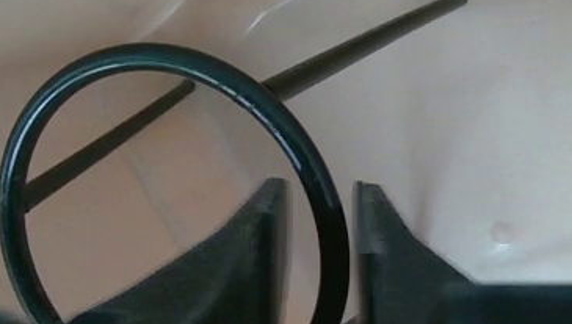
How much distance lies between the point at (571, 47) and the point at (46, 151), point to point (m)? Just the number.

0.171

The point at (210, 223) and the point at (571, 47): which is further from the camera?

point at (210, 223)

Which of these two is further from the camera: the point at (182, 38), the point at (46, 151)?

point at (182, 38)

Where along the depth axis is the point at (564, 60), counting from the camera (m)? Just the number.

0.217

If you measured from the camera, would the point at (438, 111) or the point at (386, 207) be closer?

point at (386, 207)

